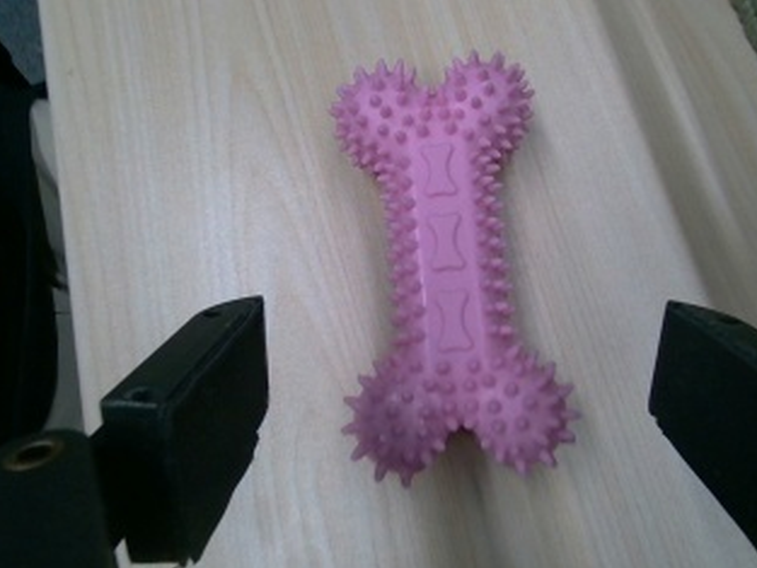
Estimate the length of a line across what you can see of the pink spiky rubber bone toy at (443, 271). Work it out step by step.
Actual size ≈ 9.5 cm
Edges: (425, 90), (460, 427)
Size in pixels = √((460 - 425)² + (427 - 90)²) = 339 px
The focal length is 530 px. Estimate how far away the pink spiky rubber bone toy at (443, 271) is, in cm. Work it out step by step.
Depth = focal length × actual size / size in pixels = 530 × 9.5 / 339 = 14.9 cm
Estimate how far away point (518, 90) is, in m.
0.151
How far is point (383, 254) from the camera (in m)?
0.167
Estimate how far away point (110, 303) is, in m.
0.170
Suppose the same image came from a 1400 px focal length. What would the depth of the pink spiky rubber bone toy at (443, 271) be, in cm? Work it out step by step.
Depth = focal length × actual size / size in pixels = 1400 × 9.5 / 339 = 39.2 cm
